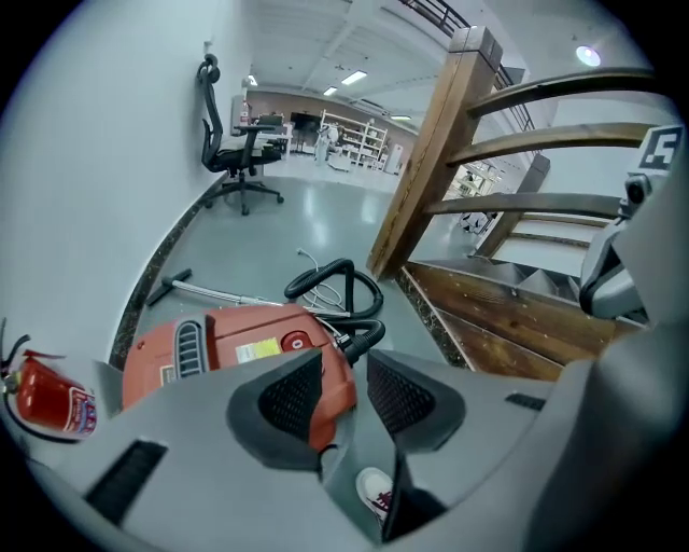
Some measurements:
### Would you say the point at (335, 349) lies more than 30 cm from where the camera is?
No

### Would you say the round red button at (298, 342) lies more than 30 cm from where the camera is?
No

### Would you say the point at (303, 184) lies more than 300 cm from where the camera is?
No

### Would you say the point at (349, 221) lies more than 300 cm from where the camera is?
No

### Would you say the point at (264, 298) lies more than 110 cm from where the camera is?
No

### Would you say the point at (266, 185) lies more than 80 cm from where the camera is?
Yes

